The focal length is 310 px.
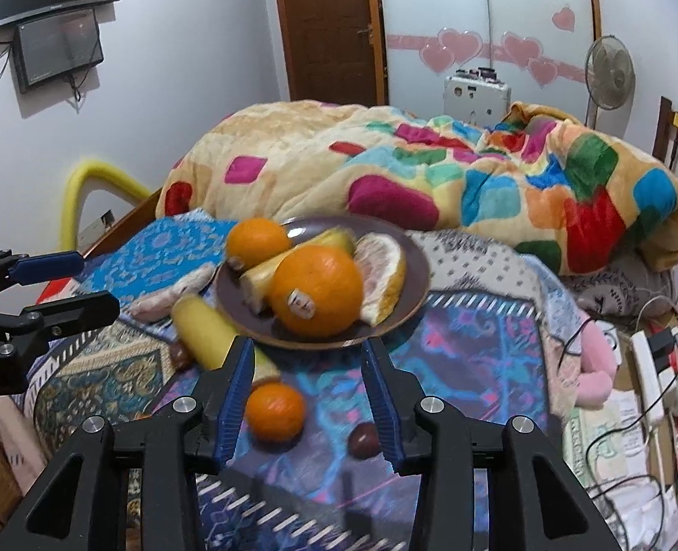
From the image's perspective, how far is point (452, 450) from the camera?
0.201 feet

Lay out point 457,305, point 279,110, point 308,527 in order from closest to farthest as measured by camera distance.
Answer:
point 308,527 < point 457,305 < point 279,110

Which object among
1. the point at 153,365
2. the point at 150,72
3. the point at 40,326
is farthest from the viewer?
the point at 150,72

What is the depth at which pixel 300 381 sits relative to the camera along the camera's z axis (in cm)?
21.0

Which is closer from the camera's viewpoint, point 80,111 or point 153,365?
point 153,365

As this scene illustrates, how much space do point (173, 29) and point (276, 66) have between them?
132.0 cm

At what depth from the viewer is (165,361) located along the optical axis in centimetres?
22.4

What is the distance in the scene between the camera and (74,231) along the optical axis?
933 millimetres

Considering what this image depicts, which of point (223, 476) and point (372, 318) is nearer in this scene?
point (223, 476)

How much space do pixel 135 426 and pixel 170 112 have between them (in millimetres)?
1808

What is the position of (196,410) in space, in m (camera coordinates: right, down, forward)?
(-0.037, 0.036, 0.071)

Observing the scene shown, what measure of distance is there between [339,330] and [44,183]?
4.289ft

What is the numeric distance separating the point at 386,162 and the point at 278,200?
0.708ft

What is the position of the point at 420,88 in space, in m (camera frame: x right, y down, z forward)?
(0.555, -1.191, 1.717)

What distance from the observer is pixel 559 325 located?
1.239ft

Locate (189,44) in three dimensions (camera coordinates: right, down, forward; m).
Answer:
(-0.842, -1.385, 1.324)

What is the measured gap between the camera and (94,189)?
1012 millimetres

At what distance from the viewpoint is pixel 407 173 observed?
22.38 inches

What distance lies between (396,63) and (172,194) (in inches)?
67.03

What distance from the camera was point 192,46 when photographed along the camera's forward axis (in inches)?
53.08

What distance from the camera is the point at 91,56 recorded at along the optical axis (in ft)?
2.377

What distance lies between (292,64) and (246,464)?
2.939 metres

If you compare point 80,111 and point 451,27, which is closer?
point 80,111
